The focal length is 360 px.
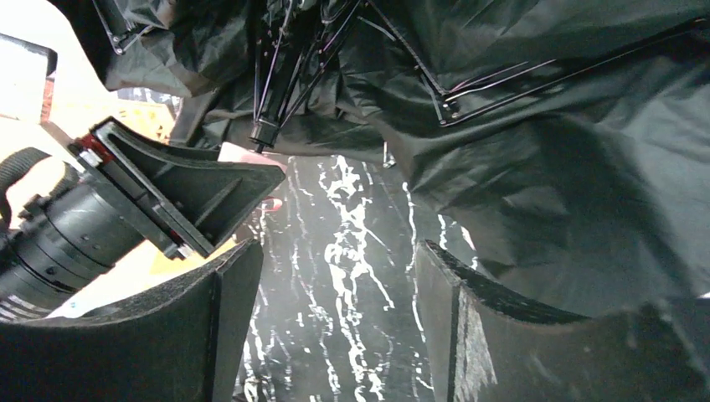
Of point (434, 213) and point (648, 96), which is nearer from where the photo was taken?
point (648, 96)

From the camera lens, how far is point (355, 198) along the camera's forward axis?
34.0 cm

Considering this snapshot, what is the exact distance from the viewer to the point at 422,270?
137 millimetres

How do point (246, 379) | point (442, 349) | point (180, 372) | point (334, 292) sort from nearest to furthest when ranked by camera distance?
1. point (180, 372)
2. point (442, 349)
3. point (334, 292)
4. point (246, 379)

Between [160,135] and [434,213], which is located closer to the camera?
[434,213]

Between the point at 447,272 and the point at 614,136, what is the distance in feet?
0.555

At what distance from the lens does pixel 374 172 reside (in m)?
0.322

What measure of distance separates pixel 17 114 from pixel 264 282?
0.299 metres

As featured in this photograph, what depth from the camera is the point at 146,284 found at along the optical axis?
474 mm

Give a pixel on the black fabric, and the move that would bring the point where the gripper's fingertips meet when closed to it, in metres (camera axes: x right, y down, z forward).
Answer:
(544, 126), offset (0.127, -0.067, 0.079)

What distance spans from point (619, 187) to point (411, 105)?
0.143m

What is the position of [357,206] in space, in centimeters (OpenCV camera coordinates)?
(0.1, 0.2, 33.8)

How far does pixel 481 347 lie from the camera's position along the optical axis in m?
0.078

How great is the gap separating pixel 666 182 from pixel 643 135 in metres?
0.028

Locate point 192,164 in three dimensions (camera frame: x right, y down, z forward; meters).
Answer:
(-0.103, -0.026, 0.230)

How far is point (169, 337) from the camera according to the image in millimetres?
75

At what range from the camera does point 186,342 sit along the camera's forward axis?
0.082 metres

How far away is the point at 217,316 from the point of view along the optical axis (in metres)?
0.101
